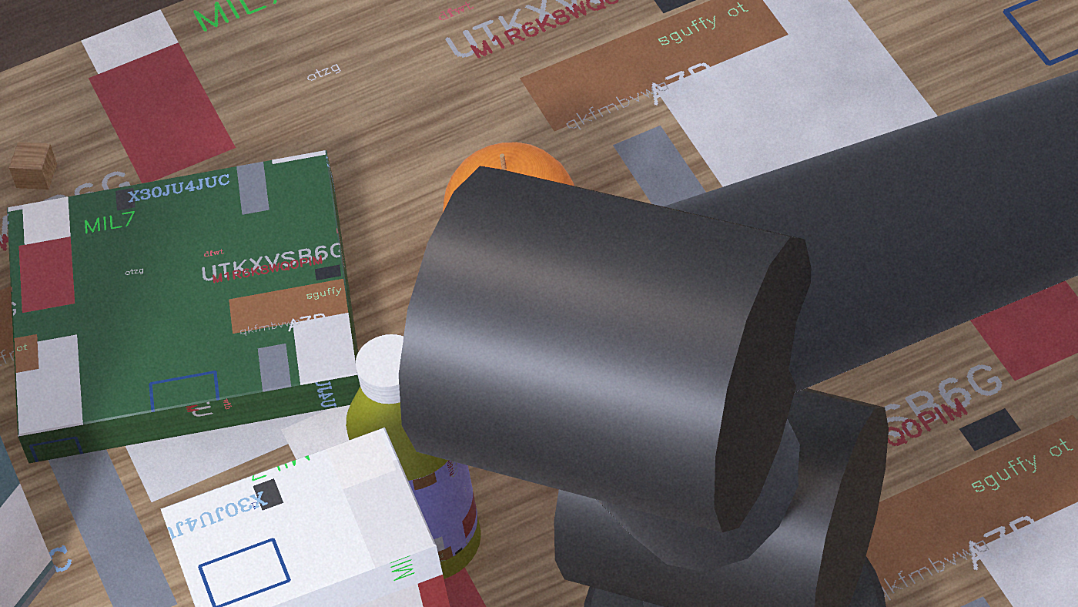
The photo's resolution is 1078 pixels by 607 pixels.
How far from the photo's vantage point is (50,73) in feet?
5.427

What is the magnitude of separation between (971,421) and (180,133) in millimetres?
477

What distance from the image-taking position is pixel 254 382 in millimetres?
1468

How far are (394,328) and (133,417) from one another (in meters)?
0.146

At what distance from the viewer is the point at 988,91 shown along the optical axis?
157.6cm

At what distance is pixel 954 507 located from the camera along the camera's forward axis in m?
1.410

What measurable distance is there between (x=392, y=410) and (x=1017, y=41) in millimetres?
473

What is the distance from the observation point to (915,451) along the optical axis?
4.701ft

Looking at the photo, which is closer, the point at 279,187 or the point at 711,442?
the point at 711,442

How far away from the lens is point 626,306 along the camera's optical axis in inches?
38.74

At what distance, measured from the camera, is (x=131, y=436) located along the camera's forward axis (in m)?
1.476

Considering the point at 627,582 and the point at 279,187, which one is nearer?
the point at 627,582

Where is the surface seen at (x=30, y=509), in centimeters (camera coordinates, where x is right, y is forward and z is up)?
(-24.6, 139.5, -10.0)

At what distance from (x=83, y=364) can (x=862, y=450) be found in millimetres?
453

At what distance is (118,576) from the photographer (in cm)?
143.3

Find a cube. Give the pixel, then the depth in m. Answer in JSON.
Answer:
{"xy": [33, 166], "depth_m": 1.585}

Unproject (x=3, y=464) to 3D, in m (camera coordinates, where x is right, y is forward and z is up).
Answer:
(-0.252, 1.359, -0.076)

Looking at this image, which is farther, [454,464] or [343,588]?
[454,464]
